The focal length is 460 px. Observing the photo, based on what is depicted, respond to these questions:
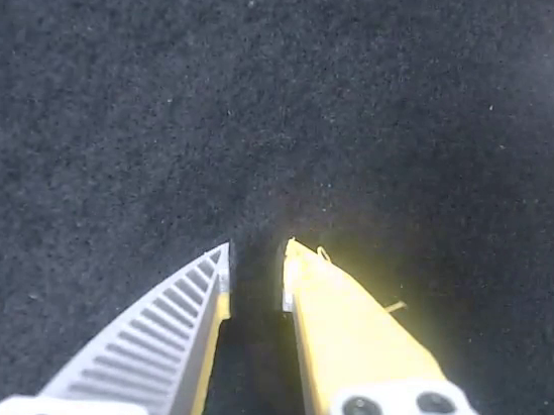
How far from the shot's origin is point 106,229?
0.130 meters

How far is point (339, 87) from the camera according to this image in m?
0.141

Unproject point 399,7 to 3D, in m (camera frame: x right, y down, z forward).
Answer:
(0.039, -0.063, 0.144)

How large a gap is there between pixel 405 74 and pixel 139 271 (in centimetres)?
10.0

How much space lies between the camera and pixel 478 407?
0.484 feet

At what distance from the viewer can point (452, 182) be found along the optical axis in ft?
0.480

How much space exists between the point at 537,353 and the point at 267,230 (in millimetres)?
97

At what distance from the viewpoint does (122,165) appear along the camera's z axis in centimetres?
13.1

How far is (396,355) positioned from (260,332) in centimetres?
5.3

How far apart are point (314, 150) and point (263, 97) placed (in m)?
0.022

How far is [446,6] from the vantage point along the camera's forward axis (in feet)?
0.479

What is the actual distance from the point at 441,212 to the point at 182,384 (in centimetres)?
9.8

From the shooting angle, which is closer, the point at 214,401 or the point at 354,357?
the point at 354,357

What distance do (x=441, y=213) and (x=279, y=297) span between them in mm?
58

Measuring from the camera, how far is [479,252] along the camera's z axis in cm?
14.8

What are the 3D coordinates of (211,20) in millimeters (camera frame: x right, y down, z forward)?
(-19, -55, 135)

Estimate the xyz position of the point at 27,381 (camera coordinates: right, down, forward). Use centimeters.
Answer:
(-6.7, 4.7, 12.7)

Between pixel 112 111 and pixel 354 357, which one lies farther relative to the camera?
pixel 112 111

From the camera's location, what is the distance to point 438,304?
0.145 meters

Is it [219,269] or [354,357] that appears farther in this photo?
[219,269]

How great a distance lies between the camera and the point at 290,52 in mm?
138
